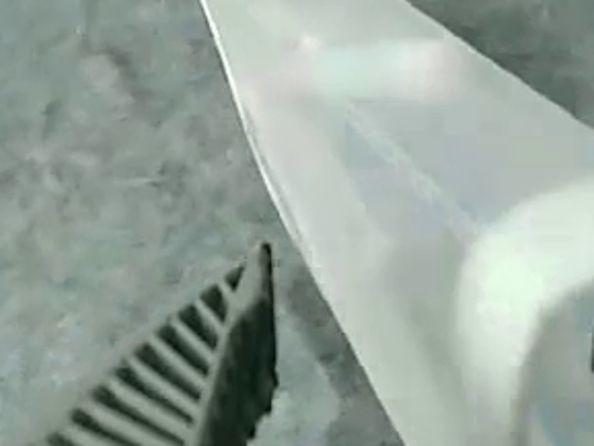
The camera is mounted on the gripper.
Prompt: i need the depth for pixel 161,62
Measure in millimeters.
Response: ~333 millimetres

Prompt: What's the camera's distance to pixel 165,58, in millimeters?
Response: ~333 millimetres

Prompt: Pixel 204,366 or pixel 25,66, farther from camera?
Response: Pixel 25,66

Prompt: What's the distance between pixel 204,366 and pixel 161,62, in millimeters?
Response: ~237 millimetres

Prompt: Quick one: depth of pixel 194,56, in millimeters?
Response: ~332 millimetres

